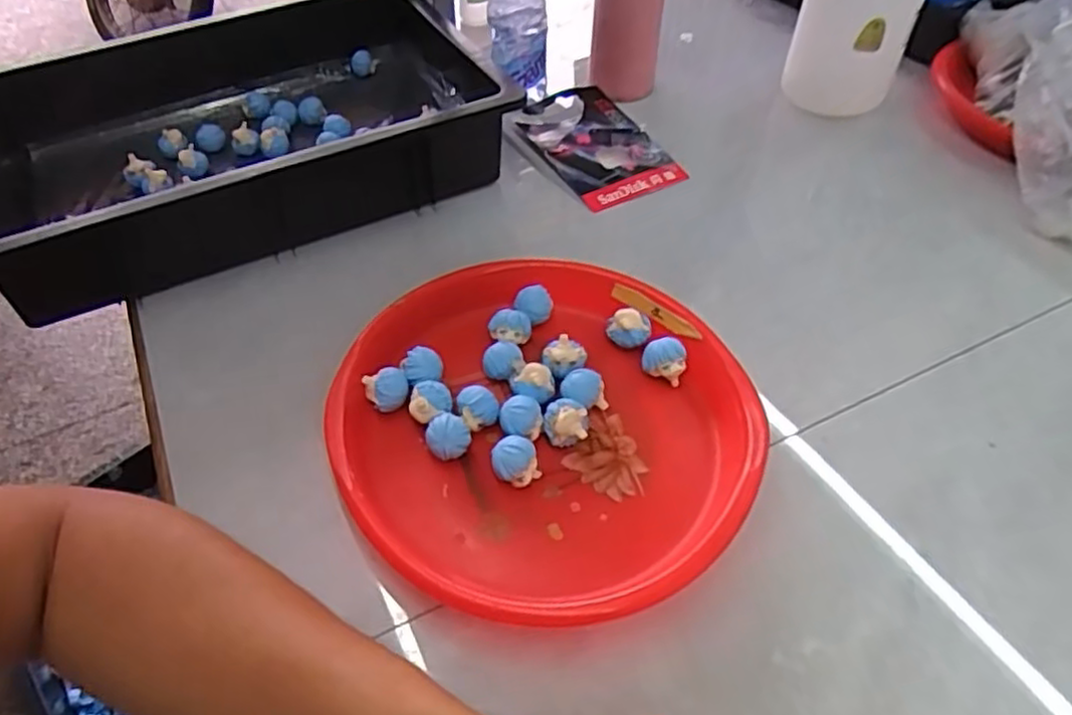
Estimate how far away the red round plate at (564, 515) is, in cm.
45.5
